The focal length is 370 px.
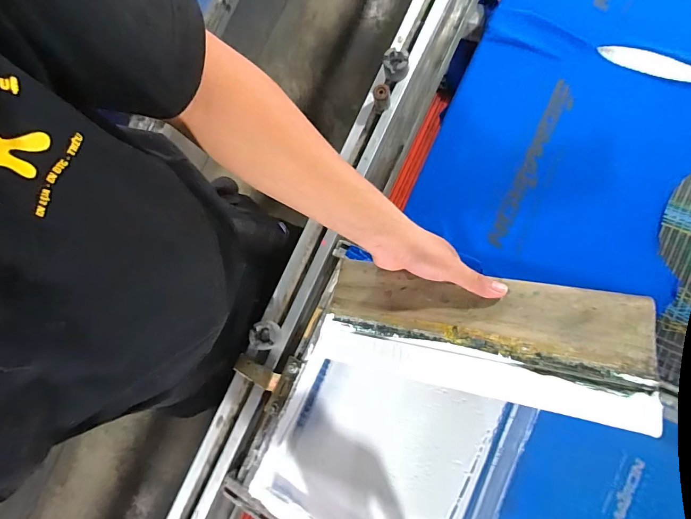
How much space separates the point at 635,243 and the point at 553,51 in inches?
12.23

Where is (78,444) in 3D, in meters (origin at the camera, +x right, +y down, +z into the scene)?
(-1.050, 0.730, 1.462)

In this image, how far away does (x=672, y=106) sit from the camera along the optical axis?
53.0 centimetres

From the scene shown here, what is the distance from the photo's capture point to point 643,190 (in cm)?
51.5

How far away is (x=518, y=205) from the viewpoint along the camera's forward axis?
54.7cm

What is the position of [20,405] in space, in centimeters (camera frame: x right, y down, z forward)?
(-19.6, 8.8, 22.4)

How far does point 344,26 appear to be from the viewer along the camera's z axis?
1609 mm

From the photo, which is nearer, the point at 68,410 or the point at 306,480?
the point at 68,410

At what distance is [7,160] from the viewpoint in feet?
0.593

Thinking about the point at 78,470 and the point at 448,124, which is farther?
the point at 78,470

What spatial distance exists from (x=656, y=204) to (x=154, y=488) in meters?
1.674

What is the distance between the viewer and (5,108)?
0.170 metres

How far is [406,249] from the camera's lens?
393mm

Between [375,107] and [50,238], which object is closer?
[50,238]

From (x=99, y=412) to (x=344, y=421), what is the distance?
316 mm

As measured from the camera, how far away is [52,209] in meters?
0.207

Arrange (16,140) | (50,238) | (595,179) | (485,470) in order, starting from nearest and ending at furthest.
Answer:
(16,140), (50,238), (485,470), (595,179)

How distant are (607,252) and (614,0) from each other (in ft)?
1.300

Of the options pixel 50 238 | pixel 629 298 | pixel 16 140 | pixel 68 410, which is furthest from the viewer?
pixel 629 298

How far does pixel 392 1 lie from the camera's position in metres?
1.523

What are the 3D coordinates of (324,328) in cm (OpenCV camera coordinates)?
(-2.6, 8.5, 45.8)

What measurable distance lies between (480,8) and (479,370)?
0.606m

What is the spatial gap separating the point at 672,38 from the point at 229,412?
2.787 ft
